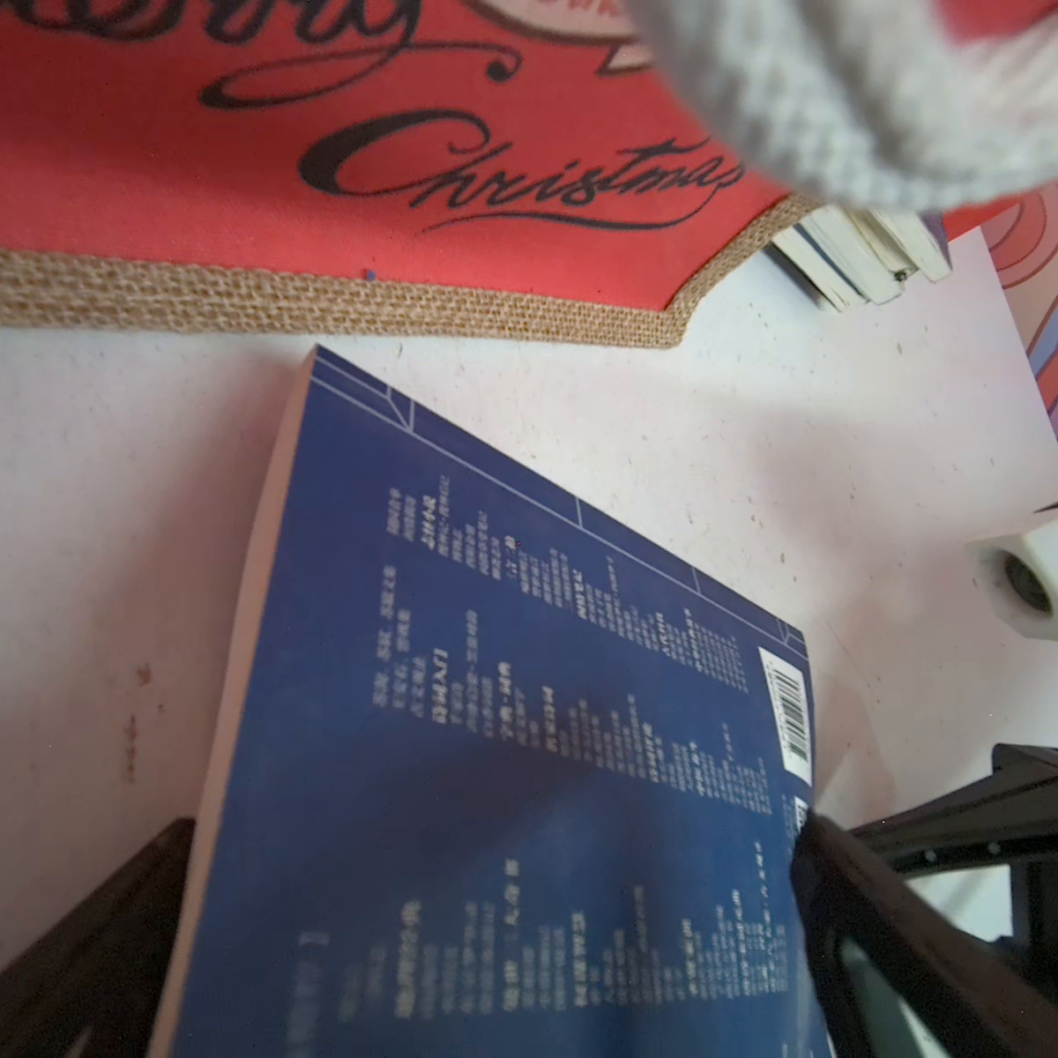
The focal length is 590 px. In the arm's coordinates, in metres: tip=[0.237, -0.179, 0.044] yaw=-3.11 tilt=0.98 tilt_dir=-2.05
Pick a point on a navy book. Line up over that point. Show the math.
Navy book: pixel (501, 751)
Spot straight below the gripper: (492, 854)
Error right in the image ≈ 0.003 m
Error up in the image ≈ 0.015 m
Image right, in the arm's axes = (cos(yaw), sin(yaw)) = (cos(-3.11), sin(-3.11)) = (-1.000, -0.032)
Image up, in the arm's axes = (-sin(yaw), cos(yaw)) = (0.032, -1.000)
Move = error right × image right + error up × image up = 0.003 × (-1.000, -0.032) + 0.015 × (0.032, -1.000) = (-0.003, -0.015) m
Goal = tip + move = (0.237, -0.179) + (-0.003, -0.015) = (0.234, -0.194) m
Distance to move = √((-0.003)² + (-0.015)²) = 0.015 m
Lined up to begin with (within 0.02 m)? 0.015 < 0.02, so yes
